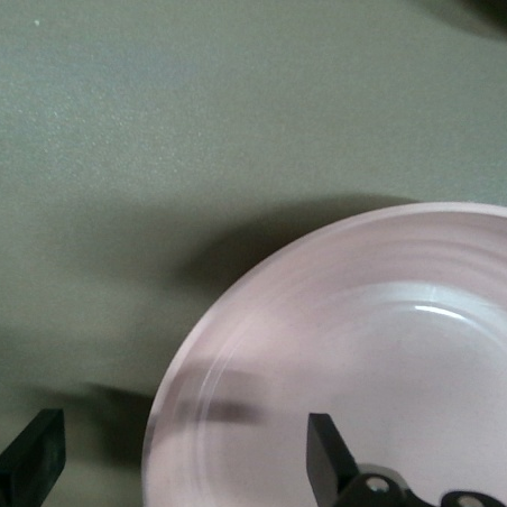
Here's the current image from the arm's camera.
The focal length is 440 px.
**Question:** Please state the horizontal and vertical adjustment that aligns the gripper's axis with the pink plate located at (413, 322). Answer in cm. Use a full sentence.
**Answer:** In gripper coordinates, pointing the fingers straight at the pink plate located at (413, 322) calls for a shift of 8.7 cm right and 4.3 cm up.

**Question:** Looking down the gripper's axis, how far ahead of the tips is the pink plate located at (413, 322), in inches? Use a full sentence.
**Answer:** In the gripper's forward direction, the gap from the tips to the pink plate located at (413, 322) measures 0.3 in.

